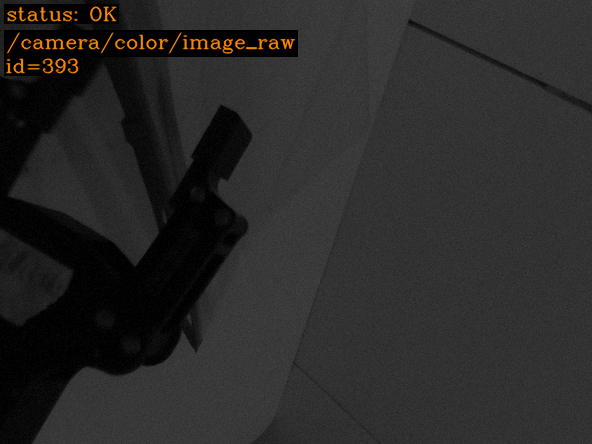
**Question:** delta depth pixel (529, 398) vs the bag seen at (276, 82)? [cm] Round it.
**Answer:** 9 cm

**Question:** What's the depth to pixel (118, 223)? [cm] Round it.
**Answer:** 31 cm

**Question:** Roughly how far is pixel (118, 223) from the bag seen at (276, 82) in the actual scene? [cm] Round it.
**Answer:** 12 cm

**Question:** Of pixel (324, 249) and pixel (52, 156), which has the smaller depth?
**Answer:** pixel (52, 156)

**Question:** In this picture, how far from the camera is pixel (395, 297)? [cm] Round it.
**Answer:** 50 cm

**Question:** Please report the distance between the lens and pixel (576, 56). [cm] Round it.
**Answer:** 36 cm

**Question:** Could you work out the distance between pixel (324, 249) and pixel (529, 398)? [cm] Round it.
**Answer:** 20 cm

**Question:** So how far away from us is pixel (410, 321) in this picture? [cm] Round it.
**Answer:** 50 cm

